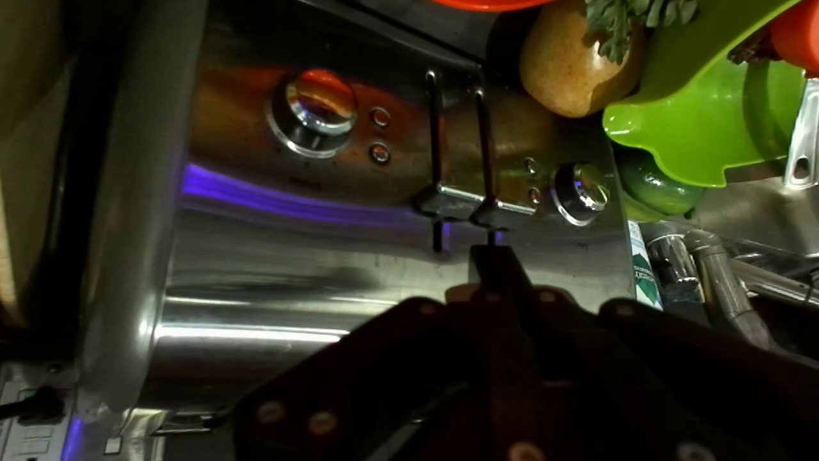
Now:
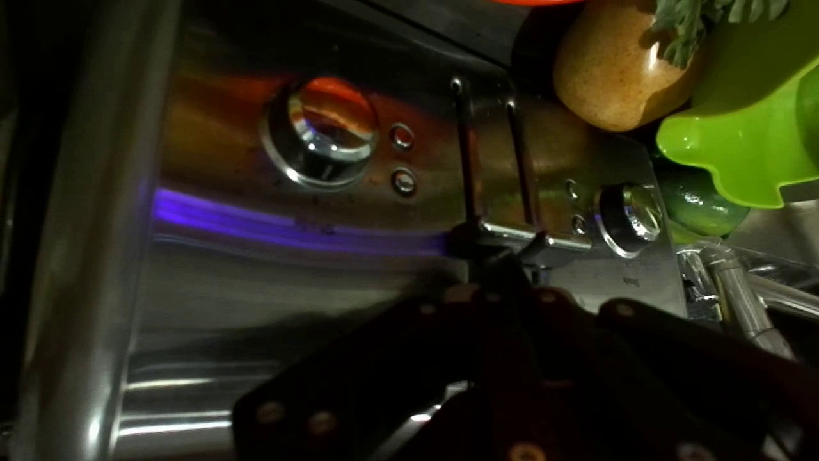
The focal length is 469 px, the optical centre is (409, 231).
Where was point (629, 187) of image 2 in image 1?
[581, 165]
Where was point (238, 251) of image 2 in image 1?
[247, 201]
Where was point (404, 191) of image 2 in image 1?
[379, 161]
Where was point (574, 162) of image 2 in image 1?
[535, 144]
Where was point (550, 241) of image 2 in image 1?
[499, 203]
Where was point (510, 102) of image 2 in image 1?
[479, 91]
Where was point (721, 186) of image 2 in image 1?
[664, 165]
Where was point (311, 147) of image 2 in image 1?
[304, 123]
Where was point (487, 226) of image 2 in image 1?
[442, 187]
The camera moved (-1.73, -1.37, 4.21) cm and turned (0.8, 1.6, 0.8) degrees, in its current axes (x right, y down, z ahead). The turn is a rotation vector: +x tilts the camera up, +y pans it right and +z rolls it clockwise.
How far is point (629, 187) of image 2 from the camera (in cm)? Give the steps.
Same point in image 1: (581, 165)
Lens distortion: small
With the camera's turn undone = (581, 165) rotated by (-0.8, -1.6, -0.8) degrees = (565, 170)
Shift in x = 565 - 629 = -64 px
Pixels from centre = 565 - 409 = 156 px
Depth = (focal length · move right - pixels from centre · move ahead) / shift = (469 · (-1.73) - 156 · 4.21) / (-64) = (-811.37 - 656.76) / (-64) = -1468.13 / (-64) = 22.9 cm
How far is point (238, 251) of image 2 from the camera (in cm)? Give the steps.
Same point in image 1: (247, 201)
Lens distortion: small
With the camera's turn undone = (247, 201) rotated by (-0.8, -1.6, -0.8) degrees = (232, 210)
Shift in y = 210 - 251 = -41 px
Pixels from centre = 210 - 231 = -21 px
Depth = (focal length · move down - pixels from centre · move ahead) / shift = (469 · (-1.37) - (-21) · 4.21) / (-41) = (-642.53 - (-88.41)) / (-41) = -554.12 / (-41) = 13.5 cm
